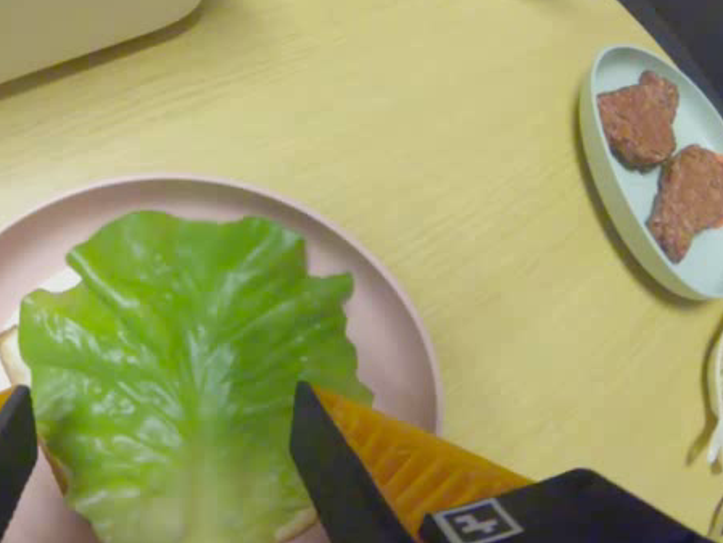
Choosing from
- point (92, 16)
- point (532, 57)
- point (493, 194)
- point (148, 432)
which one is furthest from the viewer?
point (532, 57)

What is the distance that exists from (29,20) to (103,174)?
0.088 m

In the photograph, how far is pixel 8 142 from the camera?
0.640 feet

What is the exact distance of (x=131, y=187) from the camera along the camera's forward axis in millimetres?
178

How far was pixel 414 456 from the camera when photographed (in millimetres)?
117

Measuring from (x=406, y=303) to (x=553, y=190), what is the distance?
15.4cm

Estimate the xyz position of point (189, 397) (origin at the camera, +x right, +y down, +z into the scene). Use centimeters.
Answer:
(-4.4, 4.0, 13.6)

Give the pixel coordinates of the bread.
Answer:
(15, 356)

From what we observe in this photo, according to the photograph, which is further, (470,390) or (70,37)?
(470,390)

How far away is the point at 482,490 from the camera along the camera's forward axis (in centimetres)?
10.2

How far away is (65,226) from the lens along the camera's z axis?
0.173m

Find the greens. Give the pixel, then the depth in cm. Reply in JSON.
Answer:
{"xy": [174, 384], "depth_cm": 13.6}

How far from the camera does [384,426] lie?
131mm

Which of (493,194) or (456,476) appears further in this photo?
(493,194)

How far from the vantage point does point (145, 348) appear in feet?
0.453

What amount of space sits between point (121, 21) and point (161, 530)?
241mm

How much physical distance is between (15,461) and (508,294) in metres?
0.232

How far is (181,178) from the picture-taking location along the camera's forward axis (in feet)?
0.602

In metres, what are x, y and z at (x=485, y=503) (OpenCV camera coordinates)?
(0.027, 0.049, 0.088)
